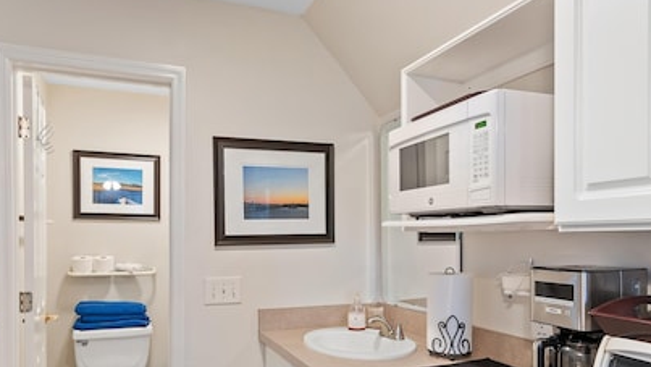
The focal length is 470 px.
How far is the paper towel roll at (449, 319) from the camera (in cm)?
164.6
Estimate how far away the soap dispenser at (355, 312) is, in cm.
211.8
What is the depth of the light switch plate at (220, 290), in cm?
208.8
